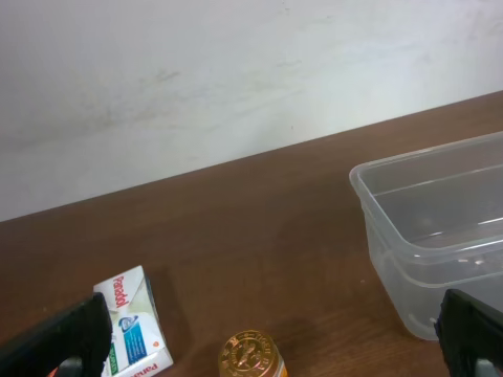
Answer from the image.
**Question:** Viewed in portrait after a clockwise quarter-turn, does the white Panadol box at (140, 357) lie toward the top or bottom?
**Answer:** top

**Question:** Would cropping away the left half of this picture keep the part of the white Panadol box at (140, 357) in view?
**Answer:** no

